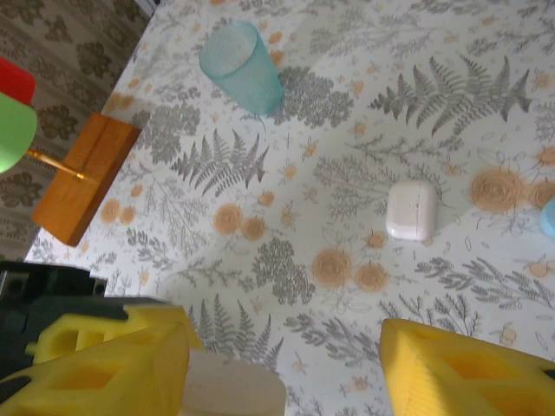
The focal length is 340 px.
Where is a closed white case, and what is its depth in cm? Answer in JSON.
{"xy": [411, 209], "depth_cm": 32.0}
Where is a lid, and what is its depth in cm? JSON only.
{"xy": [230, 390], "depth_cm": 9.7}
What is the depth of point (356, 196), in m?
0.37
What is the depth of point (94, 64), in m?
0.66
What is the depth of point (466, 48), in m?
0.37
